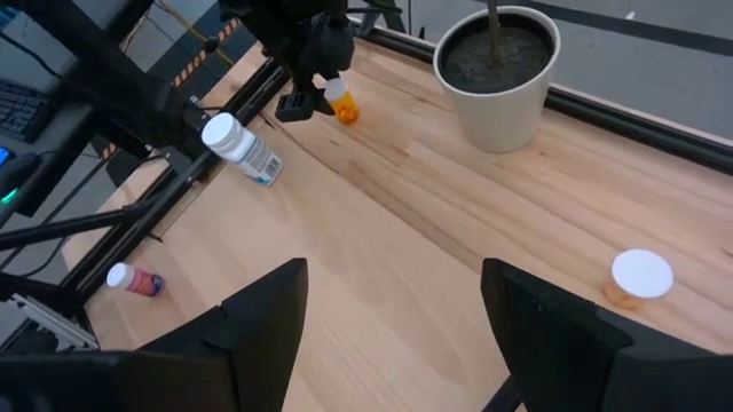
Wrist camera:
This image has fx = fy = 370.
Q1. To pass between the white bottle at (x=233, y=142) and the cap at (x=639, y=268) without going around either, which side of the white bottle at (x=233, y=142) should the fingers skim past, left or right?
A1. right

Q2. When pixel columns are numbered from the left, which object has the smaller column index, the white bottle at (x=233, y=142) or the cap at (x=639, y=268)?
A2. the white bottle

Q3. With a dark bar growing down from the image's top, would the white bottle at (x=233, y=142) stay uncovered longer than the cap at (x=639, y=268)?
A3. no

Q4. Scanning the photo bottom row first and moving up, which gets encountered earlier, the white bottle at (x=233, y=142) or the cap at (x=639, y=268)?
A4. the cap

